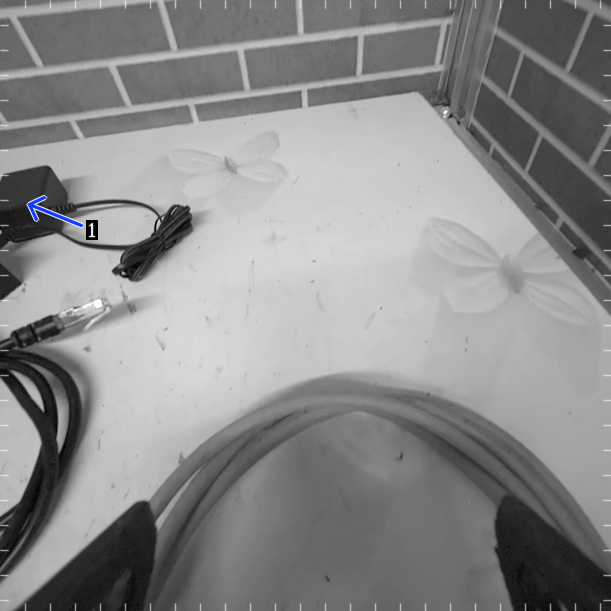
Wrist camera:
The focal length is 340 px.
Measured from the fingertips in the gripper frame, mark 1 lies 8.0 in left, 1.8 in up and 7.5 in forward.
